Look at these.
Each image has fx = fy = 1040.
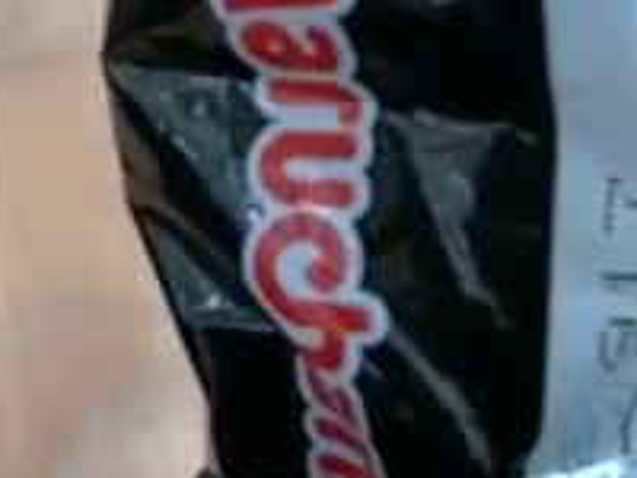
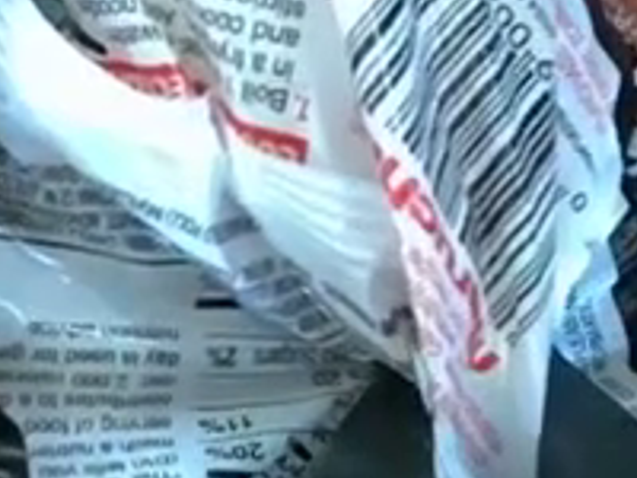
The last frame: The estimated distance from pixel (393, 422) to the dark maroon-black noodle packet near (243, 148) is 1 inch.
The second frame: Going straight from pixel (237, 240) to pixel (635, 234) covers 2 inches.
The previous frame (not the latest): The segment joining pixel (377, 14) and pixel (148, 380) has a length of 12 inches.
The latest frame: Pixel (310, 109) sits 4 inches from the camera.
